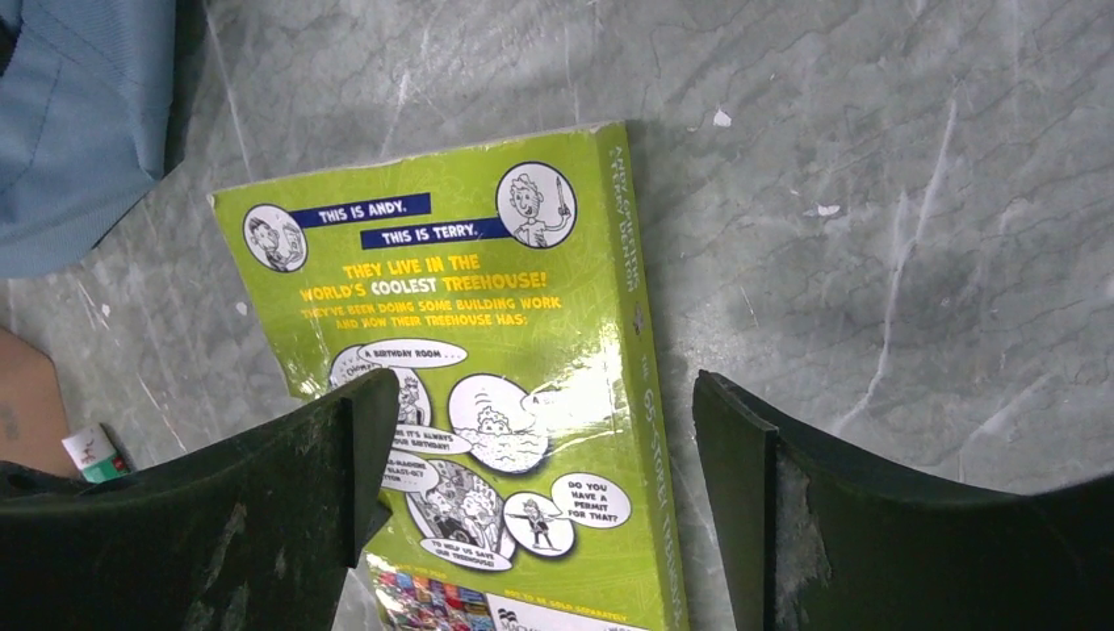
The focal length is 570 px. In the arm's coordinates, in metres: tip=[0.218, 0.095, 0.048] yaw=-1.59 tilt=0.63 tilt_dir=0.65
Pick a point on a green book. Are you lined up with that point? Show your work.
Green book: at (443, 266)
Where the gripper would land if lowered straight down: (571, 357)
Error right in the image ~ -0.039 m
Error up in the image ~ 0.023 m
Image right, in the arm's axes = (cos(yaw), sin(yaw)) = (cos(-1.59), sin(-1.59)) = (-0.019, -1.000)
Image up, in the arm's axes = (-sin(yaw), cos(yaw)) = (1.000, -0.019)
Move = error right * image right + error up * image up = -0.039 * (-0.019, -1.000) + 0.023 * (1.000, -0.019) = (0.024, 0.039) m
New position = tip + move = (0.218, 0.095) + (0.024, 0.039) = (0.242, 0.134) m
Length of the move = sqrt(0.024**2 + 0.039**2) = 0.046 m
Lined up (within 0.02 m)? 0.046 >= 0.02, so no
